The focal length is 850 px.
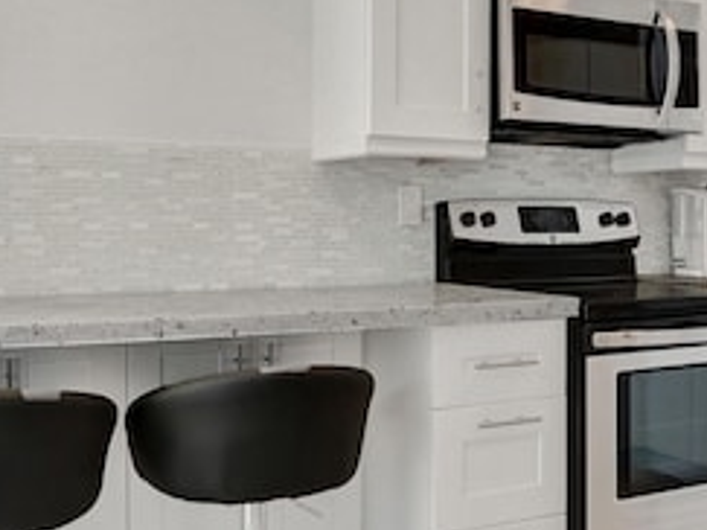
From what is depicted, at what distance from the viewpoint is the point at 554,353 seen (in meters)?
2.32

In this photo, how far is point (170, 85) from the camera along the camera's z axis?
7.71 feet

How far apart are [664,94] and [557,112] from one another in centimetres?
45

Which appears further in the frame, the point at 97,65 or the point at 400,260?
the point at 400,260

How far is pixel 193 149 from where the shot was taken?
2376 millimetres

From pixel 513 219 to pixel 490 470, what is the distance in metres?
0.88

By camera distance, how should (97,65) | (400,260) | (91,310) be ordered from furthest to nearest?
(400,260) → (97,65) → (91,310)

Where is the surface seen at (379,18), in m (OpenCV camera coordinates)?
(0.07, -0.68, 2.34)

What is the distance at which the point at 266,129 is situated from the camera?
2499mm

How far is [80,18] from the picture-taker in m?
2.22

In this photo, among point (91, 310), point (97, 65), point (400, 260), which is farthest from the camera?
point (400, 260)

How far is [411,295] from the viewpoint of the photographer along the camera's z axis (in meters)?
2.36

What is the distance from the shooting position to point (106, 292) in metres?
2.25

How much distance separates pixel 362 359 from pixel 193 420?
2.67 ft

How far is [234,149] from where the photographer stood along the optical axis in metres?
2.44

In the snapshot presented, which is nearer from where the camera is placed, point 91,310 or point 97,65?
point 91,310

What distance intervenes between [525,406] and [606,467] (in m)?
0.28

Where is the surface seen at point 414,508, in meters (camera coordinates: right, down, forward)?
(0.14, 0.61, 2.24)

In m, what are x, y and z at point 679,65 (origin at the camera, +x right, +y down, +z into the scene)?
(1.03, -0.65, 2.82)

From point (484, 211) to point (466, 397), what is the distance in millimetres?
758

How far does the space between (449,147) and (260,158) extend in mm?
550

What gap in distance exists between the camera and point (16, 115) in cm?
215
